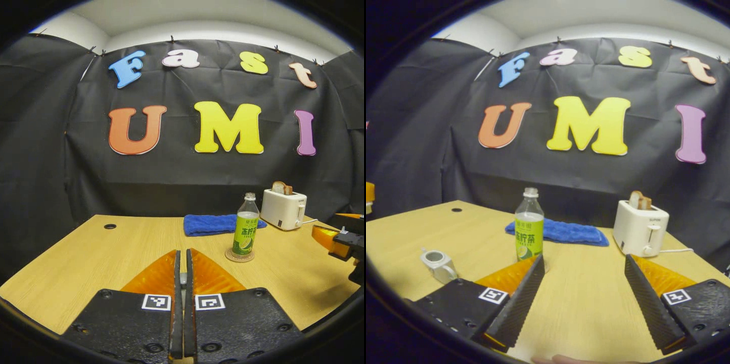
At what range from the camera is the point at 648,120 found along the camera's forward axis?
1.782 feet

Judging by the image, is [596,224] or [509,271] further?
[596,224]

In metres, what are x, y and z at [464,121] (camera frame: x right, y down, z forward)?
(-0.647, -0.483, 1.003)

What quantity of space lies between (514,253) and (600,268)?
23.9 cm

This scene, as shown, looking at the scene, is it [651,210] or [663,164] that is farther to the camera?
[663,164]

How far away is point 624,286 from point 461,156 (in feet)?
3.68

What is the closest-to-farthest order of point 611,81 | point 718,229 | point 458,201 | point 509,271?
point 509,271 < point 718,229 < point 611,81 < point 458,201

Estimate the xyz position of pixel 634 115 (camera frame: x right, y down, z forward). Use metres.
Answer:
(0.354, -0.332, 0.569)

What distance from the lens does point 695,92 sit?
41.0 centimetres

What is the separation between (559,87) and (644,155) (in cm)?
58.7

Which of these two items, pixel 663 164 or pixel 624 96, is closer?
pixel 663 164

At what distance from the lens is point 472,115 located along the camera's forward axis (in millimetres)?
973

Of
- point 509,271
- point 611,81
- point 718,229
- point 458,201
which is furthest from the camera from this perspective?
point 458,201

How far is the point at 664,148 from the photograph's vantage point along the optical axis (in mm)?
506

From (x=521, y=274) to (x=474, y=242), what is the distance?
0.43 meters

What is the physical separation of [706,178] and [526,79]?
1.15 metres

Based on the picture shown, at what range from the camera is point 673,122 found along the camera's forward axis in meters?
0.48

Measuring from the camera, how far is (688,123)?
1.445 ft

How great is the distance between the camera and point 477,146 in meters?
0.93

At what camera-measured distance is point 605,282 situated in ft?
0.94

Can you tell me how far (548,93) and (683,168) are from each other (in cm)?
78.2

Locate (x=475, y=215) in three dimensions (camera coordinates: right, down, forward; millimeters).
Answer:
(-351, 171, 702)

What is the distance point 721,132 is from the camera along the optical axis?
356 millimetres
